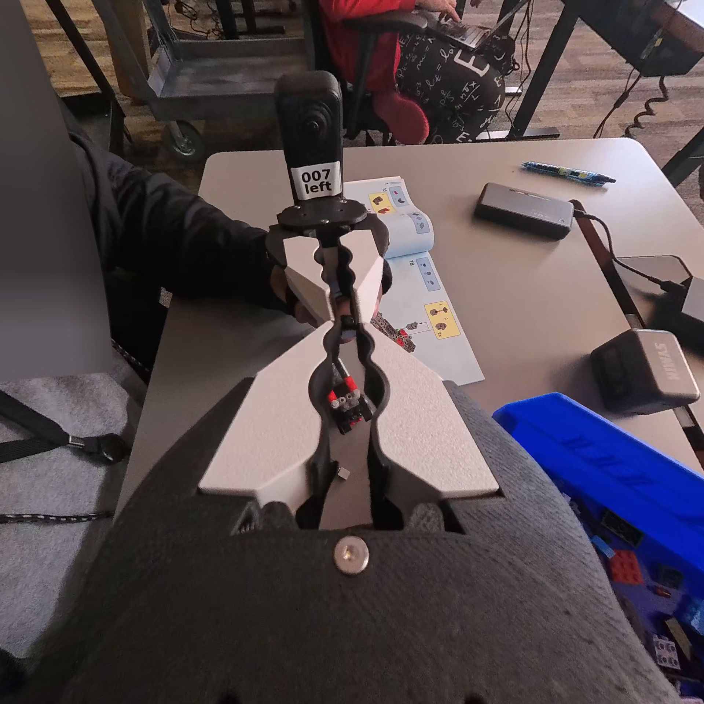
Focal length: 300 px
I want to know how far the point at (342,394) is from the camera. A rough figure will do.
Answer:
about 31 cm
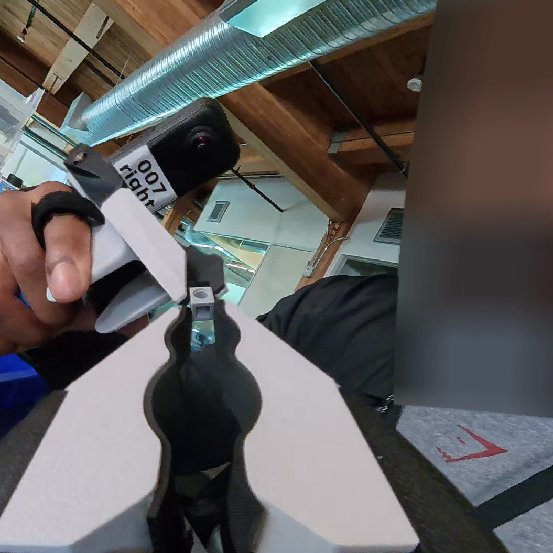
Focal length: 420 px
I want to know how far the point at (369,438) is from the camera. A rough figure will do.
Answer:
about 8 cm
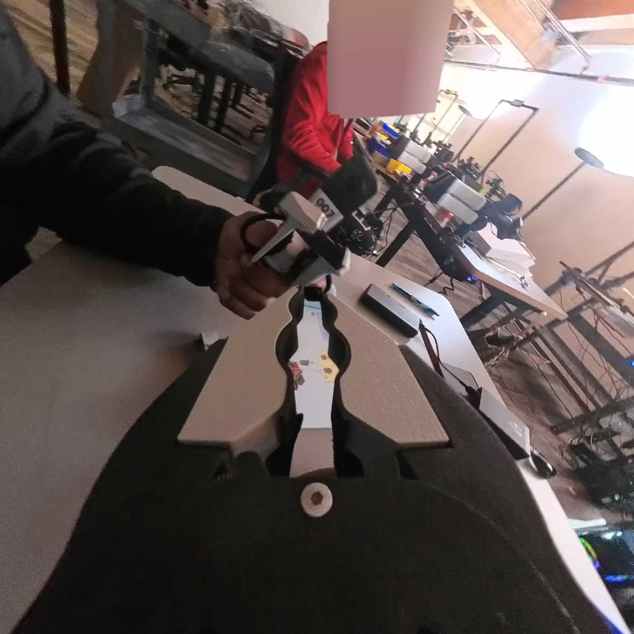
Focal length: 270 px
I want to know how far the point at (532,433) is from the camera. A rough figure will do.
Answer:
about 210 cm
